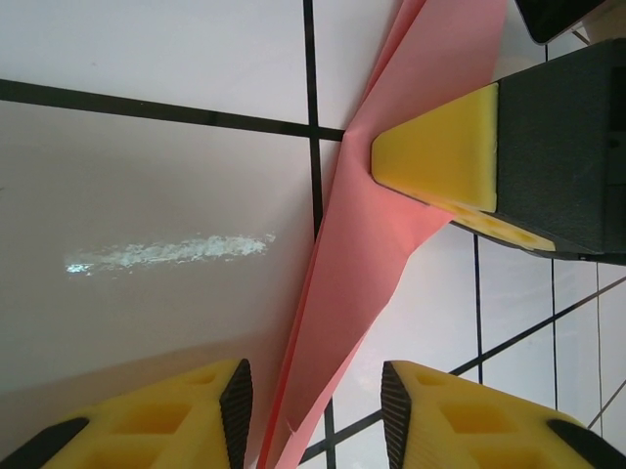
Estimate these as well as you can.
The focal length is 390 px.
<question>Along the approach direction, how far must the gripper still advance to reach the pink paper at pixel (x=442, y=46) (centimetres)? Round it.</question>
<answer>10</answer>
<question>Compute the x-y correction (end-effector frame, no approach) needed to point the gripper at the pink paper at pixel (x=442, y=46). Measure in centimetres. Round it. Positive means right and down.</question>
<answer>[+5, -7]</answer>
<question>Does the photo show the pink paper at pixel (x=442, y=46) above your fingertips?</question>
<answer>yes</answer>
